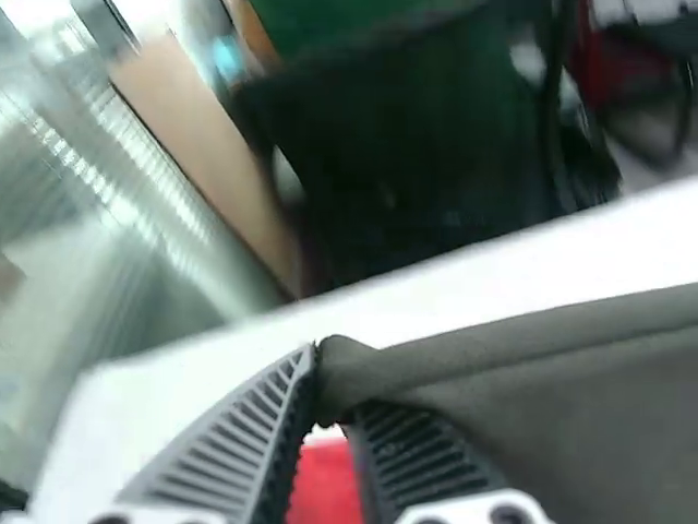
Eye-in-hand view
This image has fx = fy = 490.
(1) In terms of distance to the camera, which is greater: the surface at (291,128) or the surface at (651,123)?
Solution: the surface at (651,123)
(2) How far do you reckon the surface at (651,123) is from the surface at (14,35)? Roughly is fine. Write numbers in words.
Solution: one hundred ninety-seven centimetres
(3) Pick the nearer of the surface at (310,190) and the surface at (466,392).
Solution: the surface at (466,392)
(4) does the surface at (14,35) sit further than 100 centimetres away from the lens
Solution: no
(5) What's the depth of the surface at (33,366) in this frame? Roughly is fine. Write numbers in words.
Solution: sixty-three centimetres
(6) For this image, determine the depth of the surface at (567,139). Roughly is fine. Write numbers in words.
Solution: ninety-six centimetres
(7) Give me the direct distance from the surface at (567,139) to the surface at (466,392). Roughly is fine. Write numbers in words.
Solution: ninety-eight centimetres
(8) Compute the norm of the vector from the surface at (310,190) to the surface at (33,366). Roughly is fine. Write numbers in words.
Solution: forty-five centimetres
